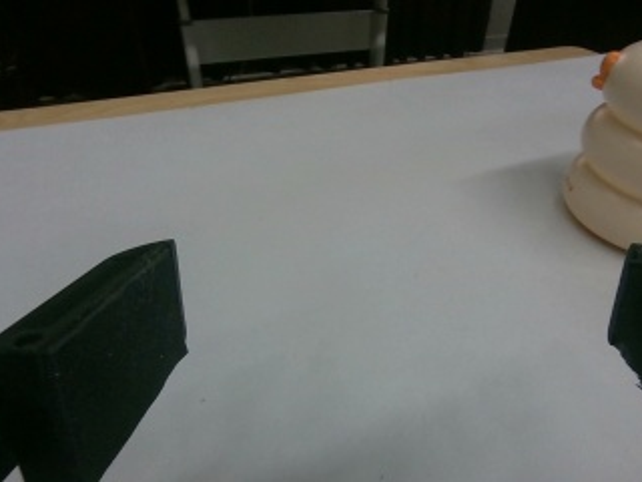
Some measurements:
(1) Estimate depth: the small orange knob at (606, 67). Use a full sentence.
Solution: The camera sees the small orange knob at (606, 67) at a depth of 8.9 inches.
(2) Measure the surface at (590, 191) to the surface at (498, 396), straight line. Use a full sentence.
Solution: The direct distance between the surface at (590, 191) and the surface at (498, 396) works out to 5.6 inches.
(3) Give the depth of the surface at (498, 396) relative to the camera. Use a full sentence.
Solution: The camera is separated from the surface at (498, 396) by 6.8 inches.
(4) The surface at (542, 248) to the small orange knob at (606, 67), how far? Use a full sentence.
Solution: The distance separating the surface at (542, 248) and the small orange knob at (606, 67) is roughly 4.1 inches.
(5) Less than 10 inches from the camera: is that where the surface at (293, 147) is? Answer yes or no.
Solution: No
